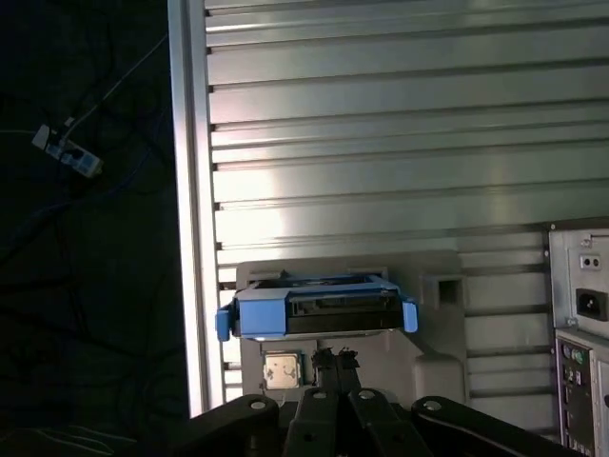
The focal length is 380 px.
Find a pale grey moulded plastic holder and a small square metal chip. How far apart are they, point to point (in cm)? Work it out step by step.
Pale grey moulded plastic holder: pixel (433, 334), depth ~ 36.1 cm
Small square metal chip: pixel (279, 368), depth ~ 35.0 cm
Gap in the image plane ~ 15.0 cm
Depth gap = 36.1 - 35.0 = 1.1 cm
Total distance = sqrt(gap in the image plane**2 + depth gap**2) = sqrt(15.0**2 + 1.1**2) = 15.0 cm
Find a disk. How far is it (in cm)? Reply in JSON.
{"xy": [319, 313], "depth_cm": 21.6}
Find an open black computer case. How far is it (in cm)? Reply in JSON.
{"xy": [580, 325], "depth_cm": 33.5}
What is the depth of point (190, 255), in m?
0.37
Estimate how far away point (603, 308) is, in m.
0.31
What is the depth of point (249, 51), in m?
0.38
